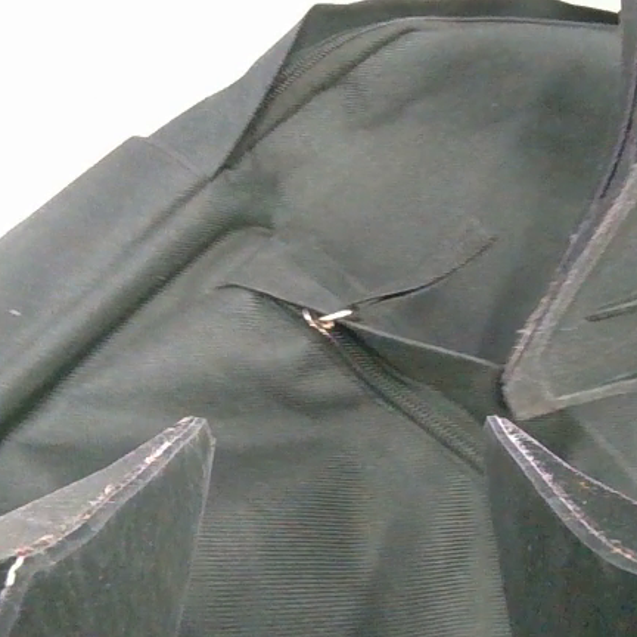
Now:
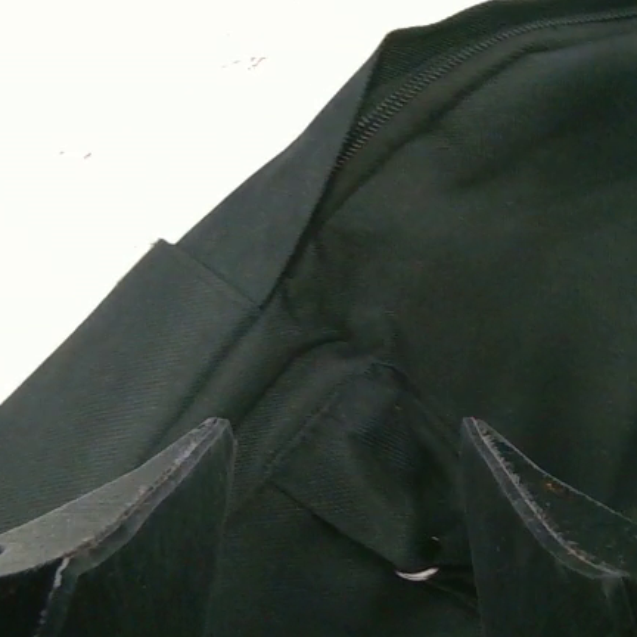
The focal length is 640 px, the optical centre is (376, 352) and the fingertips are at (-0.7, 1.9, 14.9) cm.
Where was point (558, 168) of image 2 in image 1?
[430, 117]
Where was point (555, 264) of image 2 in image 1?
[427, 190]
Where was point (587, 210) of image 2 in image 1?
[453, 152]
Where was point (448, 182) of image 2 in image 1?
[353, 121]
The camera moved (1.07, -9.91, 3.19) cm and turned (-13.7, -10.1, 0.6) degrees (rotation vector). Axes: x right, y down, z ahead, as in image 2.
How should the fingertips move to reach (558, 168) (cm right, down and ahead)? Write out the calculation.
Match in image 1: (430, 117)
Lens distortion: small
With the camera's turn undone = (430, 117) rotated by (13.7, 10.1, -0.6) degrees = (559, -91)
Shift in y = -91 − 168 = -259 px
Pixels from centre = -91 − 352 = -443 px
Depth = (focal length × move down − pixels from centre × move ahead) / shift = (640 × (-9.91) − (-443) × 3.19) / (-259) = (-6342.4 − (-1413.17)) / (-259) = -4929.23 / (-259) = 19.0 cm
Right of the camera = (x − centre x) × depth / focal length = (558 − 376) × 19.0 / 640 = 5.4 cm
Down from the camera = (y − centre y) × depth / focal length = (168 − 352) × 19.0 / 640 = -5.5 cm
Offset = (right, down, depth) − fingertips = (5.4, -5.5, 19.0) − (-0.7, 1.9, 14.9) = (6.1, -7.4, 4.1) cm
Would the fingertips close on that exact spot? no
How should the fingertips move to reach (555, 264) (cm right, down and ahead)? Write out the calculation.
Match in image 1: (427, 190)
Lens distortion: small
With the camera's turn undone = (427, 190) rotated by (13.7, 10.1, -0.6) degrees = (552, 3)
Shift in y = 3 − 264 = -261 px
Pixels from centre = 3 − 352 = -349 px
Depth = (focal length × move down − pixels from centre × move ahead) / shift = (640 × (-9.91) − (-349) × 3.19) / (-261) = (-6342.4 − (-1113.31)) / (-261) = -5229.09 / (-261) = 20.0 cm
Right of the camera = (x − centre x) × depth / focal length = (555 − 376) × 20.0 / 640 = 5.6 cm
Down from the camera = (y − centre y) × depth / focal length = (264 − 352) × 20.0 / 640 = -2.8 cm
Offset = (right, down, depth) − fingertips = (5.6, -2.8, 20.0) − (-0.7, 1.9, 14.9) = (6.3, -4.7, 5.1) cm
Would the fingertips close on that exact spot? no
